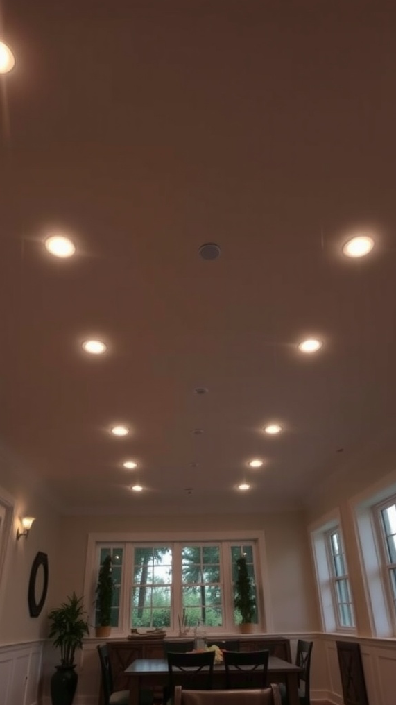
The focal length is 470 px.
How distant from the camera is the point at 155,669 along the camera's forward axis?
13.7ft

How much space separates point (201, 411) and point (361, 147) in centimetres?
284

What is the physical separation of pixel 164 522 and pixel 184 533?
1.21 ft

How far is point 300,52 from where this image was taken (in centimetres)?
161

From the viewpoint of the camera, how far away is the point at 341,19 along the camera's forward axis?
5.01 feet

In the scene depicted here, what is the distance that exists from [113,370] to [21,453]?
2.37m

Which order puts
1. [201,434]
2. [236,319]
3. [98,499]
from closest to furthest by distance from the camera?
1. [236,319]
2. [201,434]
3. [98,499]

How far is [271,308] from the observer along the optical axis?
2.91 meters

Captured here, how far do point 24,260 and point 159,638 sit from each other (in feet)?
20.7

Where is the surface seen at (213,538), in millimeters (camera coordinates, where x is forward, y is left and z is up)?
(7754, -261, -3035)

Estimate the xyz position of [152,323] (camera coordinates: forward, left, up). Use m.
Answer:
(3.03, 0.29, 0.18)

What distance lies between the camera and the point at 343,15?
4.98 ft

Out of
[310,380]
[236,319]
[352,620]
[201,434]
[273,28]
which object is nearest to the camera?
[273,28]

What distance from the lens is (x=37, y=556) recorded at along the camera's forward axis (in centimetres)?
628

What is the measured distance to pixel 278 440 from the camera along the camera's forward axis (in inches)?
199

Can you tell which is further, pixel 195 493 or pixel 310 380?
pixel 195 493

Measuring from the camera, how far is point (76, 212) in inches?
86.0

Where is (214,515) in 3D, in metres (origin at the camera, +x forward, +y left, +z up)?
(7.91, -0.28, -2.72)

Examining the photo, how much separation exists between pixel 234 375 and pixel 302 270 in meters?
1.30

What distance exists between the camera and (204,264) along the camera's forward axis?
252 centimetres

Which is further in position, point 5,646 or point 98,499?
point 98,499

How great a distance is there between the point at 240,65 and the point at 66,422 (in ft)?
11.7

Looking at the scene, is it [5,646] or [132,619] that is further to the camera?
[132,619]
